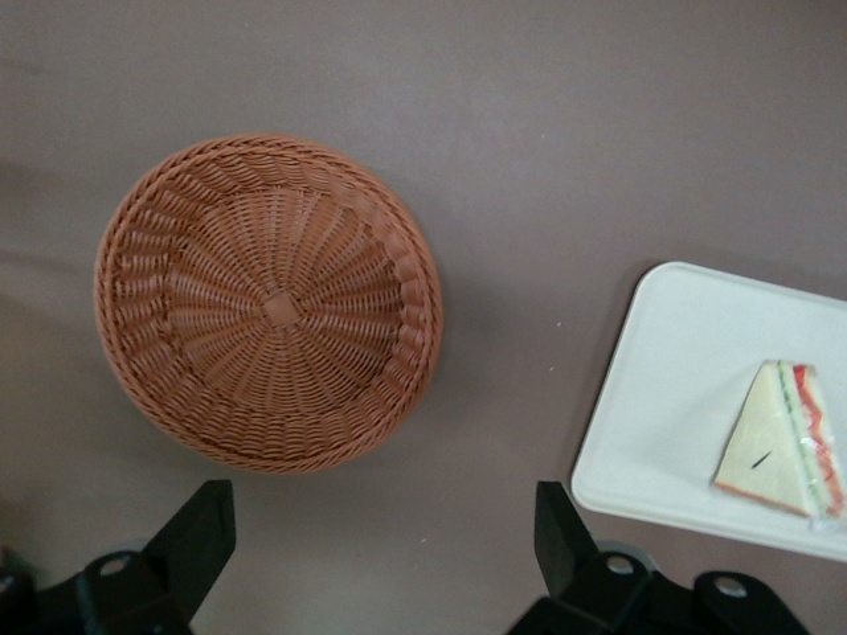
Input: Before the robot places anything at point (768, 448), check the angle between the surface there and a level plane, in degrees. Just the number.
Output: 86
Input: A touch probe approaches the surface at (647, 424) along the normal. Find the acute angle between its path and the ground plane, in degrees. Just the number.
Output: 89
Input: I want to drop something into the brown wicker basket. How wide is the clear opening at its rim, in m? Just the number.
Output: 0.272
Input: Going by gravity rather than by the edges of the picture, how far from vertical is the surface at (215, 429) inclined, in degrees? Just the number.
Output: 26
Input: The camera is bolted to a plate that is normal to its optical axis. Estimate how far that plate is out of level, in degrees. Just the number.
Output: 14
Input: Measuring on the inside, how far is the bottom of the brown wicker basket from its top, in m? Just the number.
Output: 0.045
